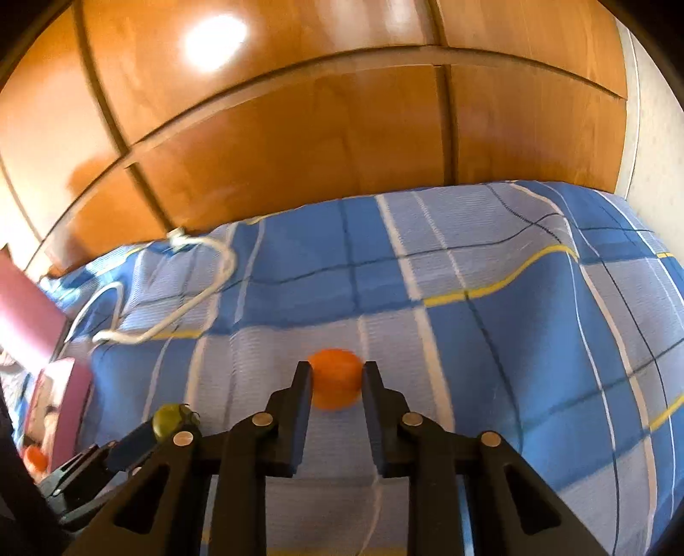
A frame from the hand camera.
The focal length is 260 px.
Query: Distance from point x=155, y=422 to point x=255, y=254? (Unit: inches) Digits only.
Result: 6.9
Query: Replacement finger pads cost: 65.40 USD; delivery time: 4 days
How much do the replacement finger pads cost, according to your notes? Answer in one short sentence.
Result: The replacement finger pads cost 65.40 USD.
Query: dist the spot seen at x=336, y=379 to the green fruit seen at x=169, y=419? (Unit: inches) Digits only.
Result: 4.4
Query: how far away is the bedspread seen at x=513, y=342 from the camera in this shot
(Unit: inches) Digits only.
Result: 4.9
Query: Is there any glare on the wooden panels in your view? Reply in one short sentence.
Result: Yes, a bright spot of light reflects off the wood near the top left.
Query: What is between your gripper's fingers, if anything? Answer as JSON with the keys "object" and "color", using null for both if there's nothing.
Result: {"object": "ball-shaped item", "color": "orange"}
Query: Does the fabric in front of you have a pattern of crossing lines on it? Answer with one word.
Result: Yes
